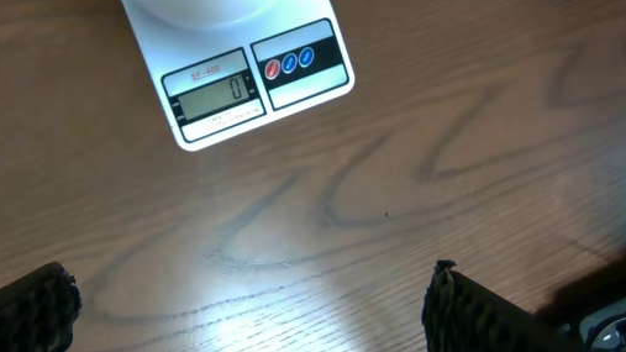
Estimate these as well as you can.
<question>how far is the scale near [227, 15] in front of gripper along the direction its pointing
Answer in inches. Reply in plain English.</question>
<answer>To be level with the scale near [227, 15], the gripper must still advance 9.4 in.</answer>
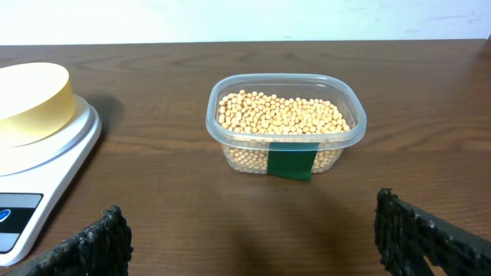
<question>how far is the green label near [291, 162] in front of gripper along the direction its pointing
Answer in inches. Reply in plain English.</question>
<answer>To be level with the green label near [291, 162], the gripper must still advance 5.9 in.</answer>
